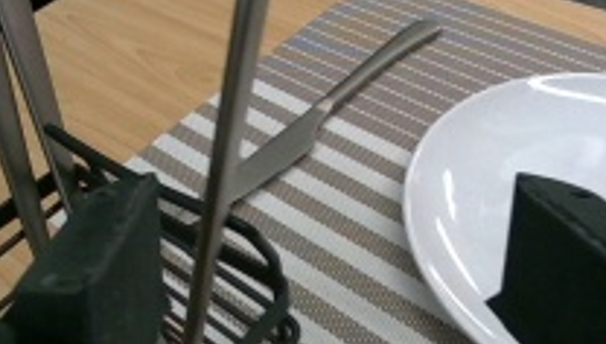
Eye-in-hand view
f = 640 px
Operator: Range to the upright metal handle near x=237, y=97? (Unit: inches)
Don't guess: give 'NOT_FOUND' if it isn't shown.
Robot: 4.1 in
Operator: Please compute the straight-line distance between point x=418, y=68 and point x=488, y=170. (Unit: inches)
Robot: 3.9 in
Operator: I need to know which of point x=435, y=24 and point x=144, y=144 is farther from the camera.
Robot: point x=435, y=24
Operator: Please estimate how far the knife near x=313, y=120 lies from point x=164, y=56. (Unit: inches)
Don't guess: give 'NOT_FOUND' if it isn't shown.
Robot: 4.9 in
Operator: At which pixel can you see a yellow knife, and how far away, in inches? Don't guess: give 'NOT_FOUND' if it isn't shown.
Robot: NOT_FOUND
